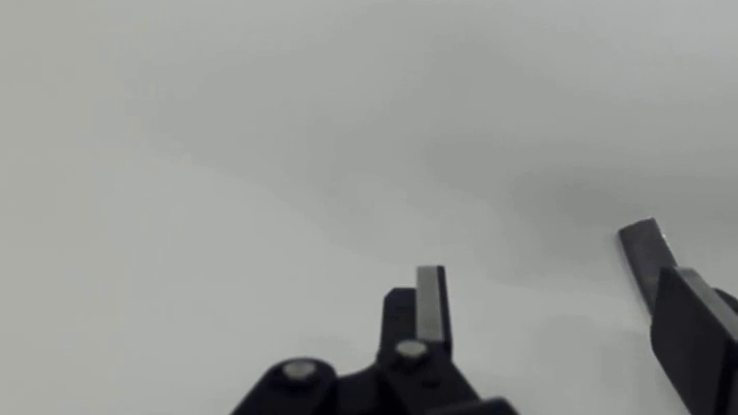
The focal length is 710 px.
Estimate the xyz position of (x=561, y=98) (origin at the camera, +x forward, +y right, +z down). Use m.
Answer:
(0.190, 0.052, -0.030)

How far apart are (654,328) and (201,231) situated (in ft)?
0.404

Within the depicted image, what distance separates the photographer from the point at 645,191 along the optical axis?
18.1 cm

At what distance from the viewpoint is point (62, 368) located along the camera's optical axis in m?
0.206

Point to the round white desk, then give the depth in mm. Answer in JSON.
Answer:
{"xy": [152, 247], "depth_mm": 207}

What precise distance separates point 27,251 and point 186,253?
0.049 meters

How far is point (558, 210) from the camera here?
185 millimetres

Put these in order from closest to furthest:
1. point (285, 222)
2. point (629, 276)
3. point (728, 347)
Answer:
point (728, 347) → point (629, 276) → point (285, 222)

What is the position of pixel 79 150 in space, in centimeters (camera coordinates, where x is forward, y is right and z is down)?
(21.7, -8.5, -1.7)

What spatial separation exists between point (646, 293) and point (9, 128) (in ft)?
0.623

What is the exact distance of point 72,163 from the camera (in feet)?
0.710

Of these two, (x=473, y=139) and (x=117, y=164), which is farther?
(x=117, y=164)

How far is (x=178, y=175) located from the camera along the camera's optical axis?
0.209 meters

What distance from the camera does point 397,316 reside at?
14.0 centimetres

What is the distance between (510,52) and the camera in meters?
0.195

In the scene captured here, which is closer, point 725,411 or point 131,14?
point 725,411

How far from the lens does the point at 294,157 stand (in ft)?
0.664

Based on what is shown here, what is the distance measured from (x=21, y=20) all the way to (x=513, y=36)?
151 millimetres
